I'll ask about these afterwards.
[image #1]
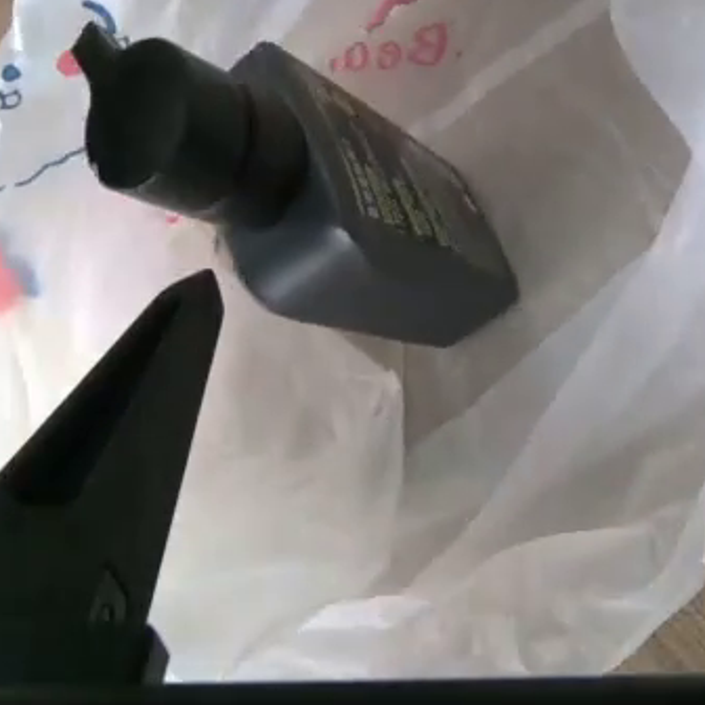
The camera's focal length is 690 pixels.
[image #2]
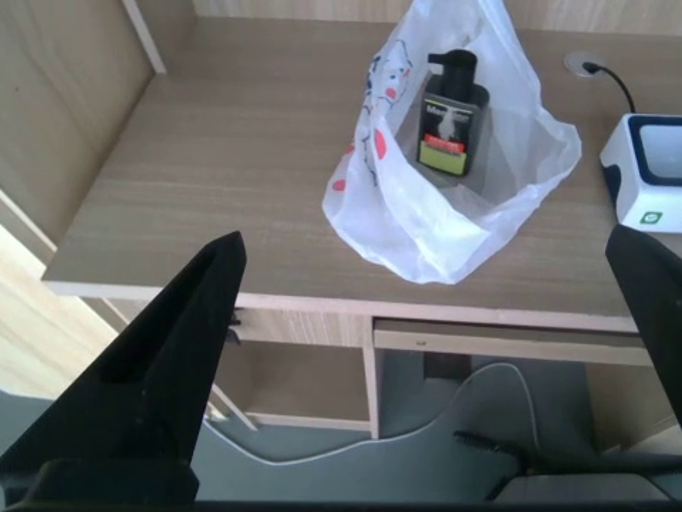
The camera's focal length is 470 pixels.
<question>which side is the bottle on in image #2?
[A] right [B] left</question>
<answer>A</answer>
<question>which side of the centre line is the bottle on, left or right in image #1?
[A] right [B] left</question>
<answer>B</answer>
